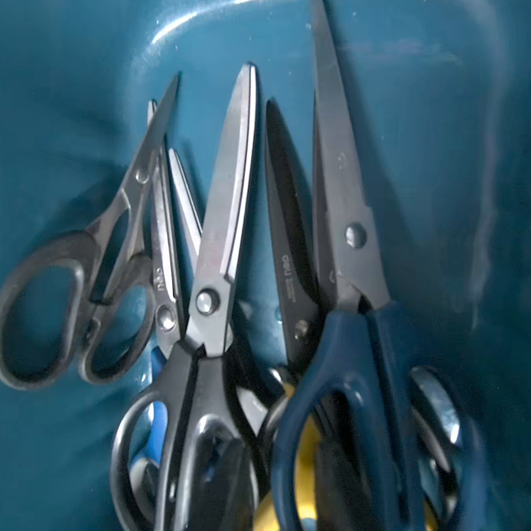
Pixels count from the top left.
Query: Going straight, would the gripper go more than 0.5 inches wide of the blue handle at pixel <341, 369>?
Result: yes
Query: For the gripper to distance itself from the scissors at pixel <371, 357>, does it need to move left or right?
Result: left
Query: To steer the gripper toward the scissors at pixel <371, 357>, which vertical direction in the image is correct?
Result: up
